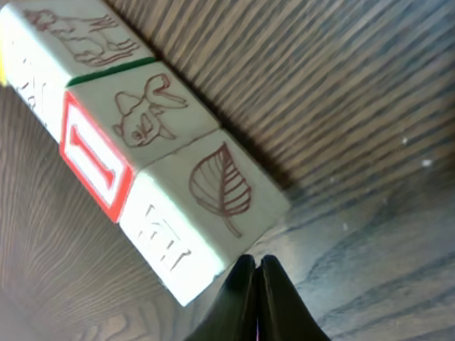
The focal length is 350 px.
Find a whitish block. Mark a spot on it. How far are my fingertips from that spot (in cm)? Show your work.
Where the fingertips would meet: at (254, 274), depth ~ 9.5 cm
Whitish block: at (70, 44), depth ~ 10.0 cm
Ahead = object depth - fingertip depth = 10.0 - 9.5 = 0.5 cm
Right of the fingertips ~ -5.3 cm
Down from the fingertips ~ -6.4 cm
Distance = sqrt(ahead**2 + right**2 + down**2) = sqrt(0.5**2 + (-5.3)**2 + (-6.4)**2) = 8.3 cm
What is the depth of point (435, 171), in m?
0.082
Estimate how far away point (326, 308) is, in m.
0.127
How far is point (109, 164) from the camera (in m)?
0.097
